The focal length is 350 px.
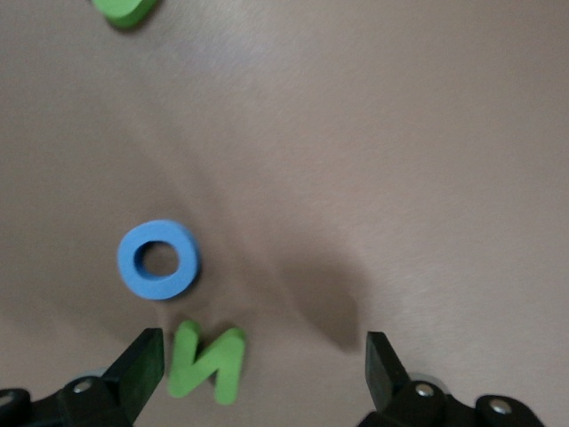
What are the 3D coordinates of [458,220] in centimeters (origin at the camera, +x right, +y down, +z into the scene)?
(7.8, 0.1, 15.6)

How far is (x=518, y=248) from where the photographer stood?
15.8 cm

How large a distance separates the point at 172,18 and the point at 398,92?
0.100 meters

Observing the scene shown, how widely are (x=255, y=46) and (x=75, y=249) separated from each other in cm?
11.7

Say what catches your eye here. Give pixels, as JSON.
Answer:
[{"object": "blue ring letter", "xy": [158, 259]}]

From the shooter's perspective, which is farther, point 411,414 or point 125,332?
point 125,332

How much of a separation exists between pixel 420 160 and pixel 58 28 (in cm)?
16.2

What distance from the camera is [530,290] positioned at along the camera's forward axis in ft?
0.526

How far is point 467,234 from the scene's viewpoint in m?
0.156

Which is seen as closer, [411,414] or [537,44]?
[411,414]

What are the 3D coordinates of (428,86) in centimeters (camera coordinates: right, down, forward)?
(6.1, -5.7, 14.9)

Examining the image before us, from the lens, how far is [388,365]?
0.397ft

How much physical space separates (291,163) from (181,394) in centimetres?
11.2

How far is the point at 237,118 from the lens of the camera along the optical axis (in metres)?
0.147

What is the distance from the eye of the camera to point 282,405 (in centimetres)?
16.1

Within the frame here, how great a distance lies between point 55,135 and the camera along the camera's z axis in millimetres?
144

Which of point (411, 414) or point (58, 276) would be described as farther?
point (58, 276)

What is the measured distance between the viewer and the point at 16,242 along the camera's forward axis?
148 mm
